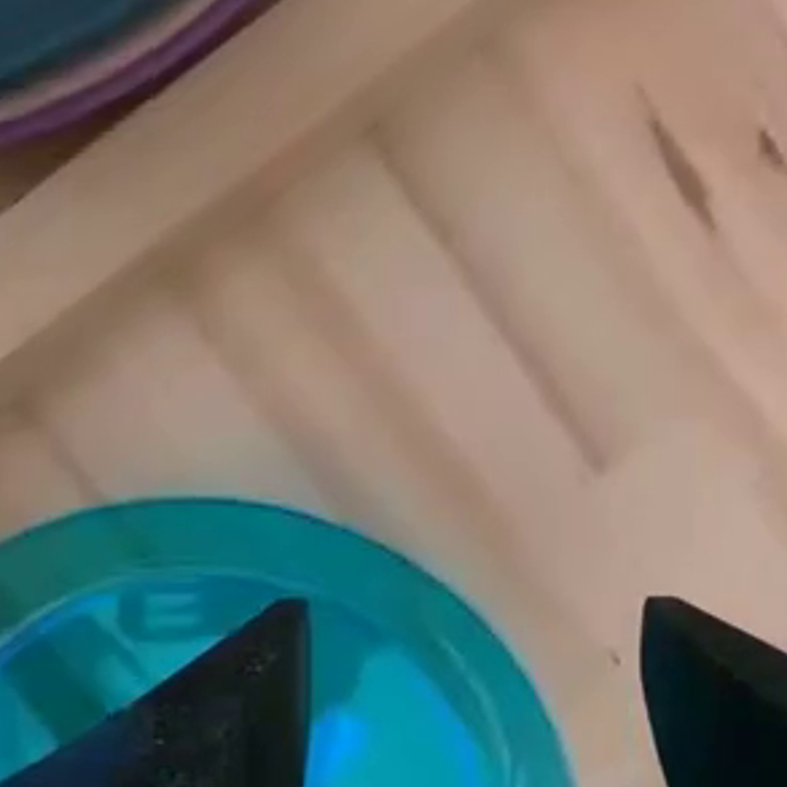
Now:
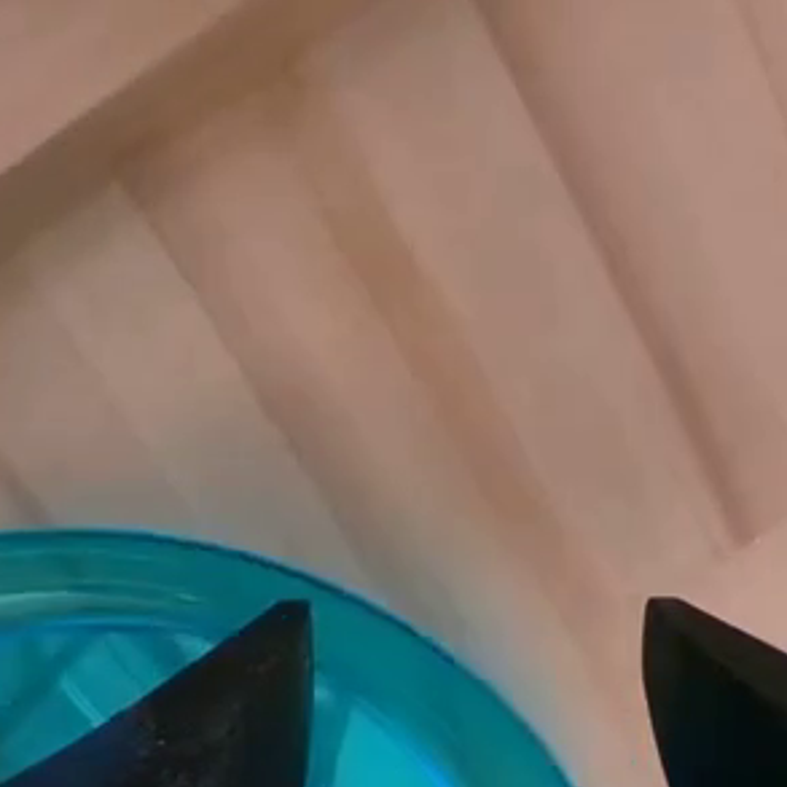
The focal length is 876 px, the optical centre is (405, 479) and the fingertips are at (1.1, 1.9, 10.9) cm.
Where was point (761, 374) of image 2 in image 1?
[593, 361]
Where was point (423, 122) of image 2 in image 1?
[356, 235]
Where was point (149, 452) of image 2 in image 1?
[191, 465]
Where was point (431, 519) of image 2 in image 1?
[389, 483]
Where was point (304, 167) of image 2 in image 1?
[283, 271]
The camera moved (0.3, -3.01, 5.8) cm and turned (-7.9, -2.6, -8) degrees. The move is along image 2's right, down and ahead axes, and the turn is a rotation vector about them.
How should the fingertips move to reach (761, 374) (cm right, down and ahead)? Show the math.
Same point in image 1: (593, 361)
Lens distortion: small
Without the rotation = (593, 361) rotated by (7.9, 2.6, 8) degrees = (664, 265)
Parallax in y = 265 - 374 = -109 px
Pixels from centre = 265 - 479 = -214 px
Depth = (focal length * move down - pixels from centre * move ahead) / parallax = (876 * (-3.01) - (-214) * 5.8) / (-109) = (-2636.76 - (-1241.2)) / (-109) = -1395.56 / (-109) = 12.8 cm
Right of the camera = (x - centre x) * depth / focal length = (761 - 405) * 12.8 / 876 = 5.2 cm
Down from the camera = (y - centre y) * depth / focal length = (374 - 479) * 12.8 / 876 = -1.5 cm
From the fingertips = (right, down, depth) - fingertips = (5.2, -1.5, 12.8) - (1.1, 1.9, 10.9) = (4.1, -3.4, 1.9) cm
Between the fingers? no
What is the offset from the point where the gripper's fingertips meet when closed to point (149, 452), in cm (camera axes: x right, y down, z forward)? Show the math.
Same point in image 1: (191, 465)
Lens distortion: small
Without the rotation = (191, 465) rotated by (7.9, 2.6, 8) degrees = (242, 317)
Parallax in y = 317 - 452 = -135 px
Pixels from centre = 317 - 479 = -162 px
Depth = (focal length * move down - pixels from centre * move ahead) / parallax = (876 * (-3.01) - (-162) * 5.8) / (-135) = (-2636.76 - (-939.6)) / (-135) = -1697.16 / (-135) = 12.6 cm
Right of the camera = (x - centre x) * depth / focal length = (149 - 405) * 12.6 / 876 = -3.7 cm
Down from the camera = (y - centre y) * depth / focal length = (452 - 479) * 12.6 / 876 = -0.4 cm
From the fingertips = (right, down, depth) - fingertips = (-3.7, -0.4, 12.6) - (1.1, 1.9, 10.9) = (-4.8, -2.3, 1.7) cm
Between the fingers? no
